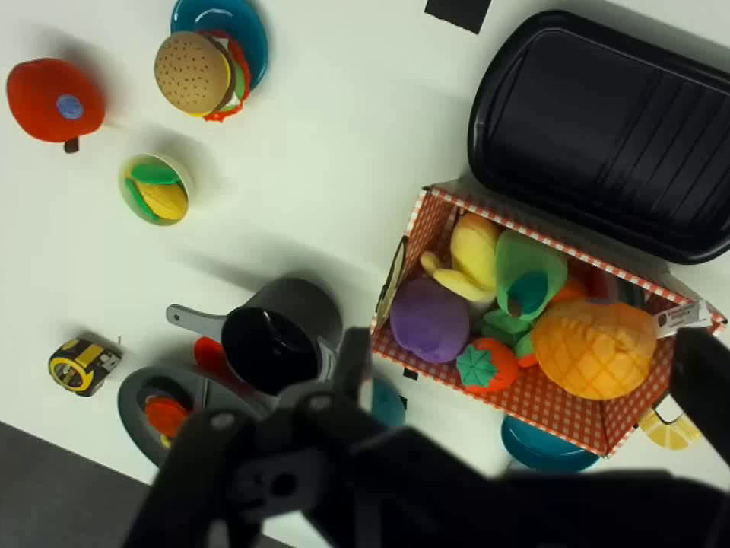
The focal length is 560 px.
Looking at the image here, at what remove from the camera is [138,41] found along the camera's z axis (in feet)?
1.854

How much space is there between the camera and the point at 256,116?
56.4 centimetres

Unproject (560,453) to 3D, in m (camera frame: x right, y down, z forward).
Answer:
(0.227, 0.209, 0.633)

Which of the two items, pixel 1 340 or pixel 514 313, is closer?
pixel 514 313

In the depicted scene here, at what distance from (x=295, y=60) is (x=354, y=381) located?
0.458m

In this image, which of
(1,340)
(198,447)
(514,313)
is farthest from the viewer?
(1,340)

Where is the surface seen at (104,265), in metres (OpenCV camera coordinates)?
(-0.323, -0.011, 0.726)

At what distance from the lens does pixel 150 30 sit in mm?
555

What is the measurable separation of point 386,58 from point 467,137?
100 mm

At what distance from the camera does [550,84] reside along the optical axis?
0.451 m

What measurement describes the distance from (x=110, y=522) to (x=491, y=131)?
122.2 cm

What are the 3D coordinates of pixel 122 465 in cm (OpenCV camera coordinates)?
(-38.4, 30.6, 92.5)

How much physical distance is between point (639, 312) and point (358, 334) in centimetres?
34.9

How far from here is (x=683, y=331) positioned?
0.148m

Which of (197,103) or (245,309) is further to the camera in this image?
(245,309)

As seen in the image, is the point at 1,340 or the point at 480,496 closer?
the point at 480,496

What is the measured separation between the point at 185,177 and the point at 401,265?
10.56 inches

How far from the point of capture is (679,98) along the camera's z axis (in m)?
0.424

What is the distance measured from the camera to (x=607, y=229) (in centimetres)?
47.6

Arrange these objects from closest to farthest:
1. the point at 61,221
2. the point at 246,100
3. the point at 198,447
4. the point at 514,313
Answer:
the point at 198,447 < the point at 514,313 < the point at 246,100 < the point at 61,221

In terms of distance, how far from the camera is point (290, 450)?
0.373ft

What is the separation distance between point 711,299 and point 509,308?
0.228 meters

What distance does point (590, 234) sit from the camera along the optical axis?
494 mm
